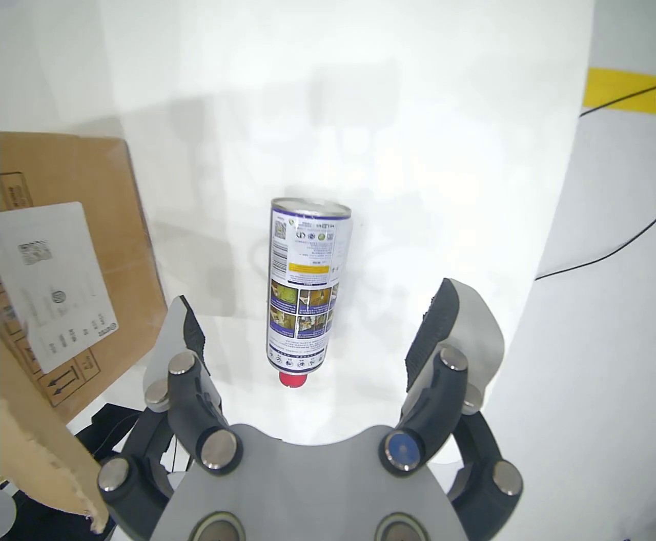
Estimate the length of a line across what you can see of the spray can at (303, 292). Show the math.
Physical size ~ 6.1 cm
Edges: (269, 291), (338, 294)
Size in the image = sqrt((338 - 269)**2 + (294 - 291)**2) = 69 px
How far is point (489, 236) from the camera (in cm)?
22.2
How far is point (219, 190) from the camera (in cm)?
24.9
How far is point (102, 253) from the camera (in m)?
0.236
